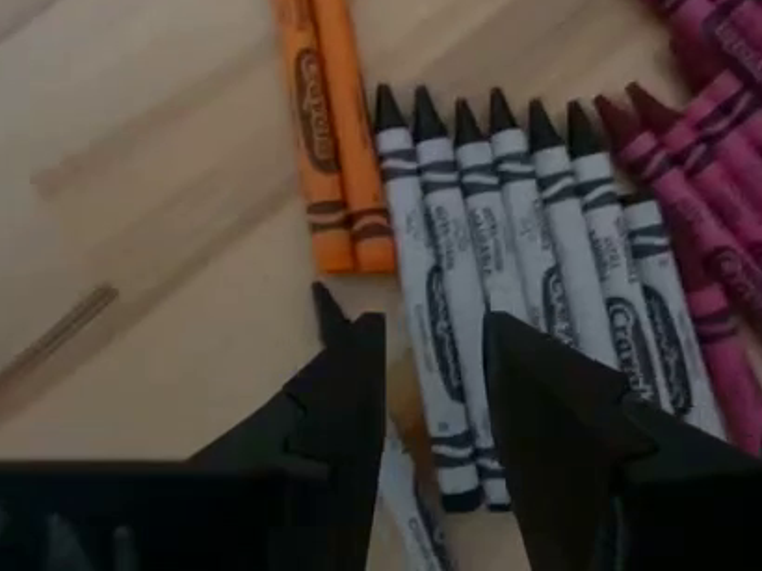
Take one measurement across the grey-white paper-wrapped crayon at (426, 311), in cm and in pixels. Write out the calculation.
Real size ~ 9.3 cm
Opposite edges: (384, 85), (464, 509)
Apparent size = sqrt((464 - 384)**2 + (509 - 85)**2) = 431 px
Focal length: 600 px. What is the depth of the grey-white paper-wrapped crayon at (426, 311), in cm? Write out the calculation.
Depth = focal length * real size / apparent size = 600 * 9.3 / 431 = 12.9 cm
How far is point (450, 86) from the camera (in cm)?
14.3
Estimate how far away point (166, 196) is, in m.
0.135
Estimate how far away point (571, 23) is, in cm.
14.8
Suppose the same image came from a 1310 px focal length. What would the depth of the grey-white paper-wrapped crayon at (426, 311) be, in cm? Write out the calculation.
Depth = focal length * real size / apparent size = 1310 * 9.3 / 431 = 28.3 cm
